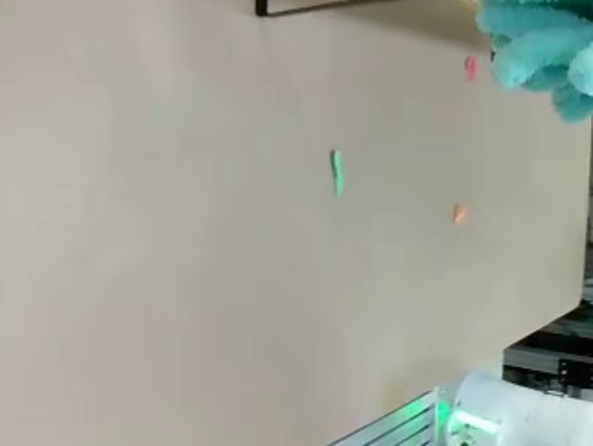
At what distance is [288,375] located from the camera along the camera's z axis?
56.9 centimetres

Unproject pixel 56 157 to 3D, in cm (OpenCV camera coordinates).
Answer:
(-14.8, -4.1, 39.1)

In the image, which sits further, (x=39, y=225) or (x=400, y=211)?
(x=400, y=211)

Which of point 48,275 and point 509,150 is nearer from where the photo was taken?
point 48,275

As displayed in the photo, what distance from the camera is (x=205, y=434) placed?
495 mm

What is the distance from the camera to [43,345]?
1.259ft

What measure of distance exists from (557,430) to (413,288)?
0.459 m

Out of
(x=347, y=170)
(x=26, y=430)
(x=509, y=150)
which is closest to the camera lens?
(x=26, y=430)

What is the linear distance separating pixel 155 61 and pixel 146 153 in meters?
0.064

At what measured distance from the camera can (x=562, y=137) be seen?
3.556 ft

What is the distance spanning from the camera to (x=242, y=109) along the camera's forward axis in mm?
513

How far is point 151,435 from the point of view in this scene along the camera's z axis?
453 millimetres

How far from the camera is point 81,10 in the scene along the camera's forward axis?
0.395 metres

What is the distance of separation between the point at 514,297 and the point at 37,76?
75.9cm

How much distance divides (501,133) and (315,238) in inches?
16.80

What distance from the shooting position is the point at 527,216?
38.13 inches

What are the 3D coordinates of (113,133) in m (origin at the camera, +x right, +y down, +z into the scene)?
(-0.121, -0.059, 0.425)

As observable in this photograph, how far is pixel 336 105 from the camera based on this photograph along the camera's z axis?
0.601 meters

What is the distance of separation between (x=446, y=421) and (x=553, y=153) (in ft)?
1.583

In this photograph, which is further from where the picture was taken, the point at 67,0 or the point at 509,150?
the point at 509,150

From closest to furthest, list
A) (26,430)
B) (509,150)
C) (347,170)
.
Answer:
(26,430)
(347,170)
(509,150)

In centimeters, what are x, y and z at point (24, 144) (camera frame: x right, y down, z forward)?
(-16.1, -4.7, 37.2)

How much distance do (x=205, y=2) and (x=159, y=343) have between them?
0.248m
